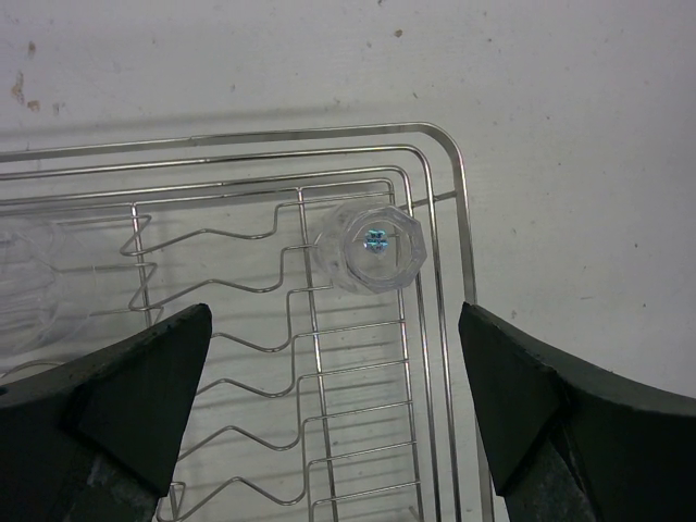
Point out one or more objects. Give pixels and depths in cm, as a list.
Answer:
- rack tumbler [372, 248]: 22.3 cm

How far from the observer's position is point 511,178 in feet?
1.090

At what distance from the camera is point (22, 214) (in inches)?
11.46

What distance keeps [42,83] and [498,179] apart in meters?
0.336

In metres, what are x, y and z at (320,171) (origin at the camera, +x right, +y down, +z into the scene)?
(-0.026, -0.069, 0.314)

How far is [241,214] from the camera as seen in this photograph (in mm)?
309

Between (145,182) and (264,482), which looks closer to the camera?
(145,182)

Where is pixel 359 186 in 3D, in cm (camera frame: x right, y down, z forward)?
(0.3, -5.8, 31.9)

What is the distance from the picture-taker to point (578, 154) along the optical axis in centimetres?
33.8

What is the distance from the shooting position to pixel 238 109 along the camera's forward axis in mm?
305

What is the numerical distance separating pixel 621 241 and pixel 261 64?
317 mm

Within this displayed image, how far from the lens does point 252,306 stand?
0.313 m

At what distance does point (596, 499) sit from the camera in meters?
0.069

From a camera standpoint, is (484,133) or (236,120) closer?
(236,120)

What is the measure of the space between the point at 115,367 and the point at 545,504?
0.309 feet

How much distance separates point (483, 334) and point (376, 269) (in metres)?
0.106

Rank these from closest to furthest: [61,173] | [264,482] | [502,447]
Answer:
[502,447] < [61,173] < [264,482]

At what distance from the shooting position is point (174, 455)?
0.390 feet
